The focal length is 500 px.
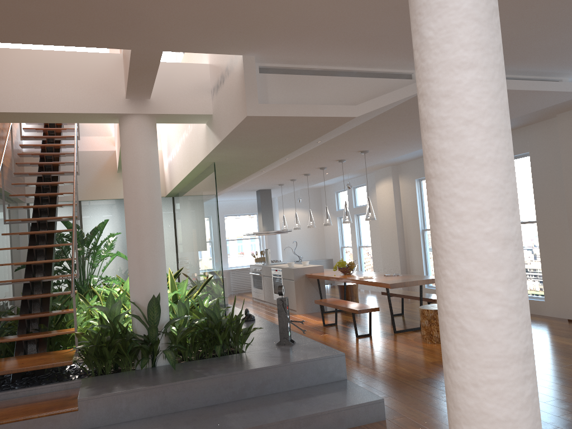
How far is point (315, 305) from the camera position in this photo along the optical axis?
9022 mm

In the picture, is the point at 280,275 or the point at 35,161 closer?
the point at 35,161

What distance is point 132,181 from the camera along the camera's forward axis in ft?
14.2

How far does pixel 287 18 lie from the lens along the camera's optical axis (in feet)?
9.88

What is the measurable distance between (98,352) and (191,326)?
83 cm

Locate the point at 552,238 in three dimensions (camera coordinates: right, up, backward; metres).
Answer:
(3.66, -0.33, -6.80)

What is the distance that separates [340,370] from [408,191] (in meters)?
6.38

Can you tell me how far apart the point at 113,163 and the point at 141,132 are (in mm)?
4305

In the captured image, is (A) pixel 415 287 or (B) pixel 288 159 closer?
(B) pixel 288 159

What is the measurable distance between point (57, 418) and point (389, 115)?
152 inches

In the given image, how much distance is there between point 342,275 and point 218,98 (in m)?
4.50

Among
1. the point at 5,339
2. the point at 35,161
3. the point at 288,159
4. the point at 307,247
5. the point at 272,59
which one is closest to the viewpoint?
the point at 272,59

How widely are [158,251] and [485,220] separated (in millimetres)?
4060

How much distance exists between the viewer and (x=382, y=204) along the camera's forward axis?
35.0ft

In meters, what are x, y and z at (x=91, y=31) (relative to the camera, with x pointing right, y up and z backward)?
(-1.16, 1.10, -2.96)

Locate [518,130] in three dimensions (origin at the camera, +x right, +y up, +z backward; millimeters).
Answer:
(3398, 1220, -7235)

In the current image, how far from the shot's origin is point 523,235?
24.2ft

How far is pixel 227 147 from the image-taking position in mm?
4633

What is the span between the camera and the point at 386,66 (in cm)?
404

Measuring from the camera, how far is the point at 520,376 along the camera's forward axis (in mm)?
560

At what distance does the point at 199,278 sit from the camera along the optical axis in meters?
6.69

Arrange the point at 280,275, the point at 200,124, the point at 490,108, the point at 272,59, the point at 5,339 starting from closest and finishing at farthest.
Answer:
the point at 490,108
the point at 272,59
the point at 5,339
the point at 200,124
the point at 280,275

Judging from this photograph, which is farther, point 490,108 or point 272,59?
point 272,59
